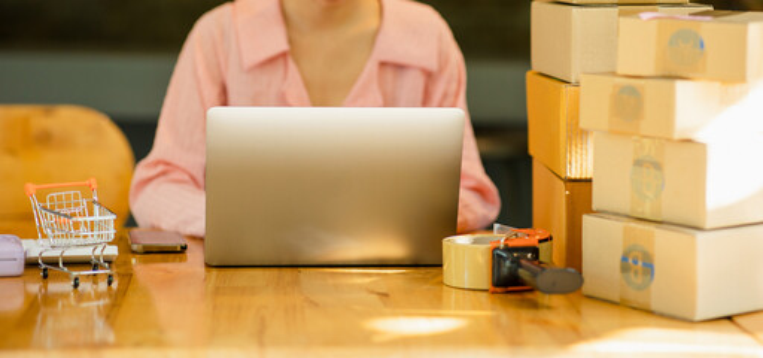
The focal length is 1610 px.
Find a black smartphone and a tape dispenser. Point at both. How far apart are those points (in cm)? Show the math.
Black smartphone: at (155, 240), depth ~ 210.5 cm
Tape dispenser: at (505, 263), depth ~ 185.4 cm
Difference across the image ~ 43.8 cm
Depth difference = 210.5 - 185.4 = 25.1 cm
Straight-line distance = sqrt(difference across the image**2 + depth difference**2) = sqrt(43.8**2 + 25.1**2) = 50.5 cm
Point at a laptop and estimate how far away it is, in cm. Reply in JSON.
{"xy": [330, 185], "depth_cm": 194.1}
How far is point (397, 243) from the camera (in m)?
1.976
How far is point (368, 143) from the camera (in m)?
1.929
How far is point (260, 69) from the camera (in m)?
2.502
